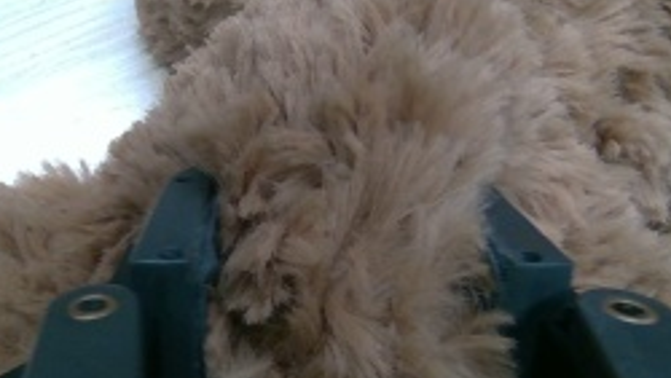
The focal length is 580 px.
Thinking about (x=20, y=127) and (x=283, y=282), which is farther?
(x=20, y=127)

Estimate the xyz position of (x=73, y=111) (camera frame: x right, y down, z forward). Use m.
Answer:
(-0.095, -0.028, 0.203)

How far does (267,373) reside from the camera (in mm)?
80

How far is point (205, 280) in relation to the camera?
79 mm

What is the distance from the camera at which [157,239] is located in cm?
7.9

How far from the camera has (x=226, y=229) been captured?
0.290 ft

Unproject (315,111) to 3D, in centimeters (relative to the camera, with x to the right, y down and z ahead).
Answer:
(-0.3, -1.2, 9.4)

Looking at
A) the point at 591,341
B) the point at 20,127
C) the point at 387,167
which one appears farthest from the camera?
the point at 20,127

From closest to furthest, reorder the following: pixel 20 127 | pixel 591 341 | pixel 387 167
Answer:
pixel 591 341
pixel 387 167
pixel 20 127

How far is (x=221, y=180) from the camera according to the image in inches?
3.68

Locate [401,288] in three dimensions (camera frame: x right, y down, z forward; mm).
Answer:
(9, 14, 82)

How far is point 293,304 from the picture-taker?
0.082 metres

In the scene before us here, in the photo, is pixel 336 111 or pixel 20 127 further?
pixel 20 127

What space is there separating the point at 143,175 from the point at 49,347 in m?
0.048

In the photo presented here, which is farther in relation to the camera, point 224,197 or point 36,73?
point 36,73

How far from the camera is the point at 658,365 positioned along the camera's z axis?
0.064 meters

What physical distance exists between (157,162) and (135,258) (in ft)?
0.107

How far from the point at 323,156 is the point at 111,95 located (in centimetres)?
14.8

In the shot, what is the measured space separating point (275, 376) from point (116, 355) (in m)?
0.025

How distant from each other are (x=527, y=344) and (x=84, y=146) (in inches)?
6.58

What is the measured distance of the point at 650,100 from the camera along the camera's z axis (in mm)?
153

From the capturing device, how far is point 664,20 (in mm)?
164

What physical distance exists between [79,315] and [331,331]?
0.108ft
